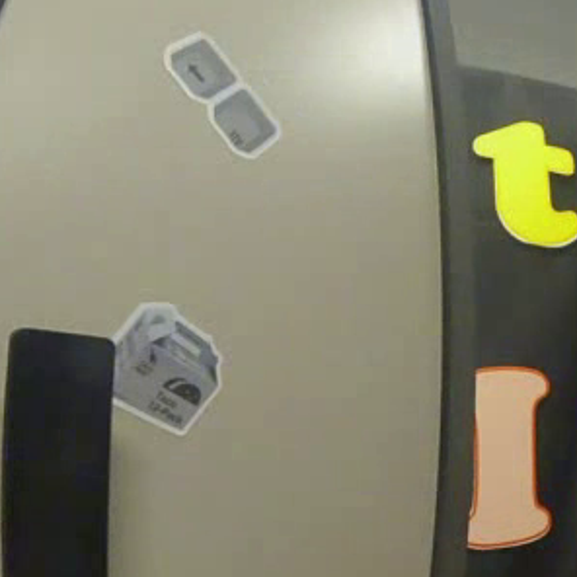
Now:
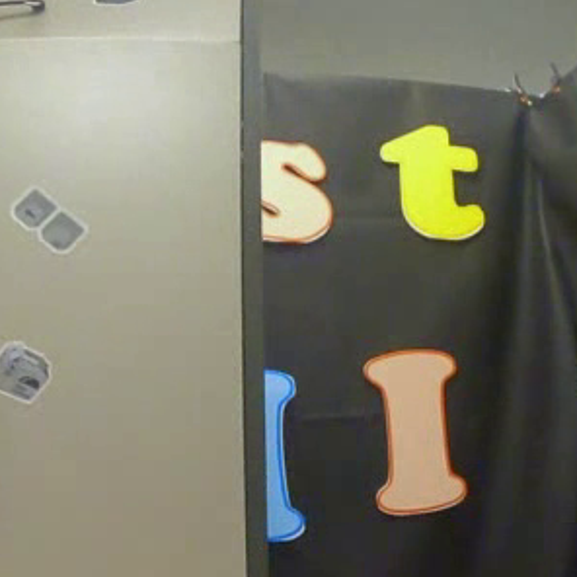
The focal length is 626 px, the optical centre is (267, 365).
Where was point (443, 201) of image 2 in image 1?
[539, 204]
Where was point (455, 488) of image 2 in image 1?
[539, 521]
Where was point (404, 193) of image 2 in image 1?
[499, 192]
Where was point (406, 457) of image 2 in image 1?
[492, 485]
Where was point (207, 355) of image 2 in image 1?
[405, 366]
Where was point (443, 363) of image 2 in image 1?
[537, 383]
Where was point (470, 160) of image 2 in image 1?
[566, 163]
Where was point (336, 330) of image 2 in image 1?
hidden
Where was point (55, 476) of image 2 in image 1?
[178, 538]
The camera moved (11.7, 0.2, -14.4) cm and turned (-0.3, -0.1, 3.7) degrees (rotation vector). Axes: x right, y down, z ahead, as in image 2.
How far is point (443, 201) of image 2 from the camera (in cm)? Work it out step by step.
Same point in image 1: (539, 204)
Lens distortion: too large to triangulate
Depth ≈ 113.4 cm
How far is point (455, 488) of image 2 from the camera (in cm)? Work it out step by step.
Same point in image 1: (539, 521)
Lens distortion: too large to triangulate
Depth ≈ 104.7 cm
